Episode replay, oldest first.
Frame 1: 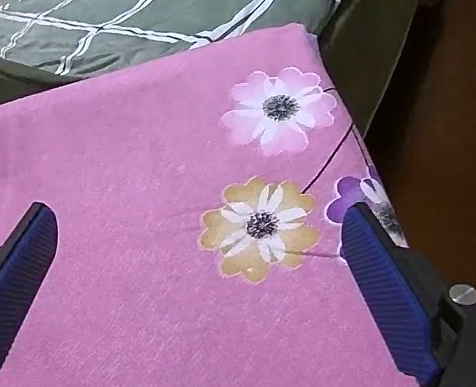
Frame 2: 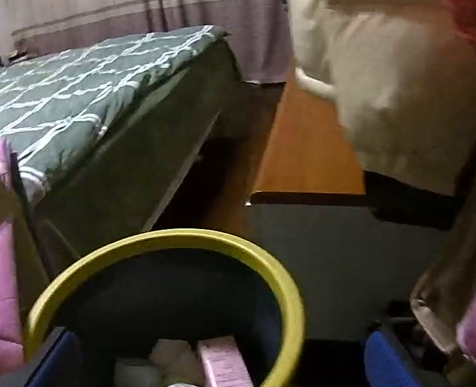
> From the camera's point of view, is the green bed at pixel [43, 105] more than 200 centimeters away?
no
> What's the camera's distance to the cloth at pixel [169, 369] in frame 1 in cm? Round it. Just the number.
18
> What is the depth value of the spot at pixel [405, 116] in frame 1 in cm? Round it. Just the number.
136
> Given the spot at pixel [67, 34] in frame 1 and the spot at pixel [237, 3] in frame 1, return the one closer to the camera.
spot at pixel [237, 3] in frame 1
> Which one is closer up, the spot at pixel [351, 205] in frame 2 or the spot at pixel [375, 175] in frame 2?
spot at pixel [375, 175] in frame 2
